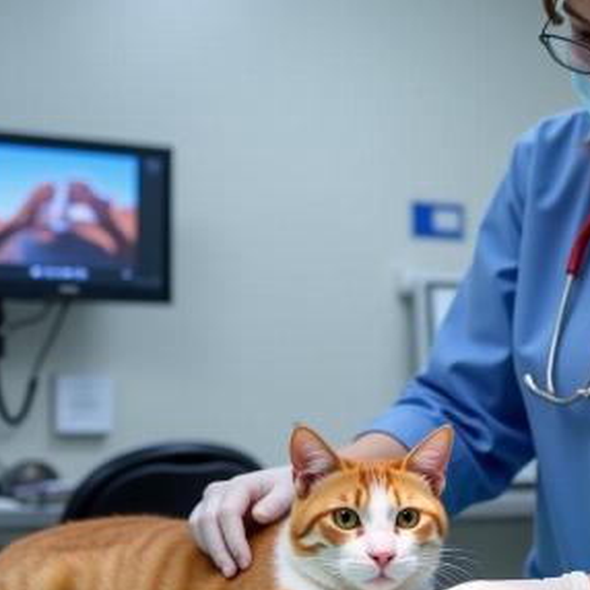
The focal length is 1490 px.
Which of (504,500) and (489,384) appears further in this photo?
(504,500)

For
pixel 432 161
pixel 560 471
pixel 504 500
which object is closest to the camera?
pixel 560 471

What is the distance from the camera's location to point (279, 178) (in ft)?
13.7

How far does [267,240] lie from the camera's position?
163 inches

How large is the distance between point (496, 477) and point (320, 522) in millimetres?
348

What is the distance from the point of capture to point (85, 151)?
370cm

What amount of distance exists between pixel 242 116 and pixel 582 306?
2769 millimetres

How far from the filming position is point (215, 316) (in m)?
4.07

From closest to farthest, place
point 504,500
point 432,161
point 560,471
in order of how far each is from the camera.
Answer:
point 560,471 → point 504,500 → point 432,161

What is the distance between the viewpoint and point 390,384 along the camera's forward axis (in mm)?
4292

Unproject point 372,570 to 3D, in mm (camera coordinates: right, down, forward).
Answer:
(63, 223, 1210)

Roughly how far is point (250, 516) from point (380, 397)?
2873mm

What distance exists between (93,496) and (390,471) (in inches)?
56.9

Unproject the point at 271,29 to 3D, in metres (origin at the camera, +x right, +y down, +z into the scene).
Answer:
(-0.07, -0.75, 4.20)

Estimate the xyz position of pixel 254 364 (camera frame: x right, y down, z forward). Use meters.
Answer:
(-0.11, 0.19, 4.12)

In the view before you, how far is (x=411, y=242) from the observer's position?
171 inches

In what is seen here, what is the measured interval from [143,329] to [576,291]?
2.60 metres

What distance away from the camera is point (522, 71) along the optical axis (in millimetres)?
4555

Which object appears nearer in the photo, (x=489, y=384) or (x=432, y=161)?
(x=489, y=384)

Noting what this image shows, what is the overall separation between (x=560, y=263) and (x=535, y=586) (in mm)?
421

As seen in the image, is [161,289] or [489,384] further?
[161,289]

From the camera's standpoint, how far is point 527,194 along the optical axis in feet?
5.11

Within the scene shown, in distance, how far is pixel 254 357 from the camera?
412 cm
